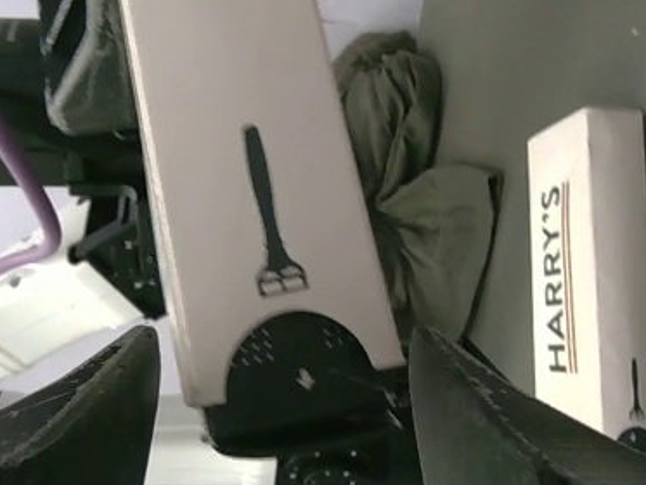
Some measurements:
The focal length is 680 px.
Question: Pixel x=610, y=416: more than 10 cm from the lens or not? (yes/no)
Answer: yes

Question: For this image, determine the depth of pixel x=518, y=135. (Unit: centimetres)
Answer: 46.2 cm

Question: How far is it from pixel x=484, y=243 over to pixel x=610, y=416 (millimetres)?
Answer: 197 mm

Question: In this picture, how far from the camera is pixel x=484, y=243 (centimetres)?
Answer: 49.1 cm

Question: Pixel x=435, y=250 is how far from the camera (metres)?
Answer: 0.538 m

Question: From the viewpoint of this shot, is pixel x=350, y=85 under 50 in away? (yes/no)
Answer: yes

